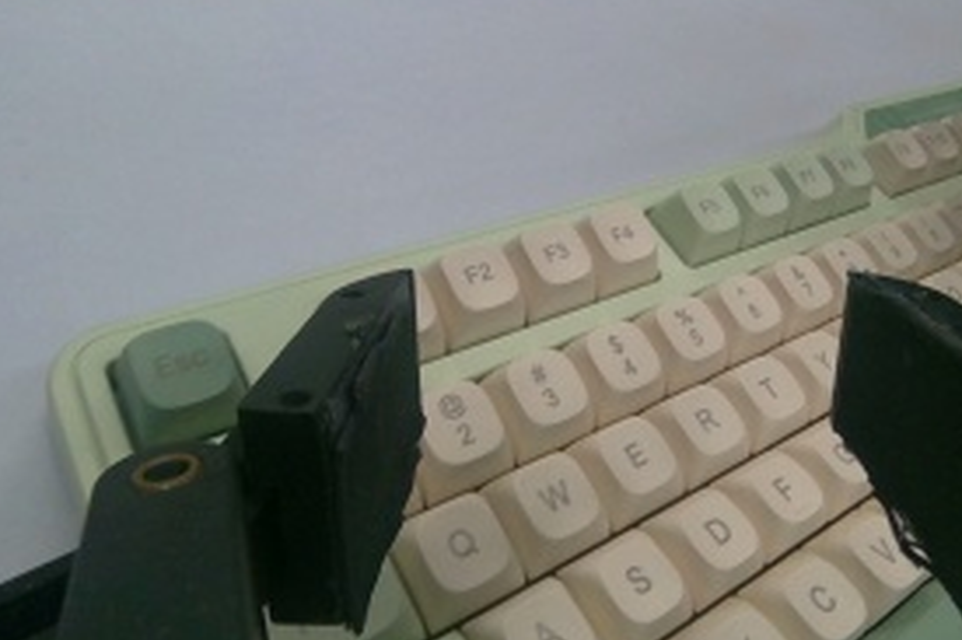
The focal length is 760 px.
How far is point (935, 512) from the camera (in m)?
0.08
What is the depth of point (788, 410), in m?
0.16
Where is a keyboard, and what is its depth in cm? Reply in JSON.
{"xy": [648, 578], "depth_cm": 12.6}
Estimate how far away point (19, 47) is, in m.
0.22
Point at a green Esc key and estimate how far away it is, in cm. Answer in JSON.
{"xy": [173, 372], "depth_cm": 12.0}
